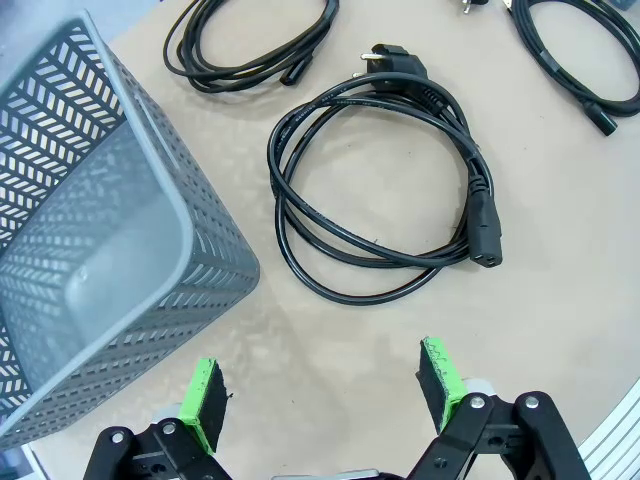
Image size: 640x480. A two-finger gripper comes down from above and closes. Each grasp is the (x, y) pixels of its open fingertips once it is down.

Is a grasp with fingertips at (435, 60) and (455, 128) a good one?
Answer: No

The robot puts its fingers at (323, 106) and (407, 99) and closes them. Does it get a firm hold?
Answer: No

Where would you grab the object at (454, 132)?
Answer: [[448, 176], [501, 185]]

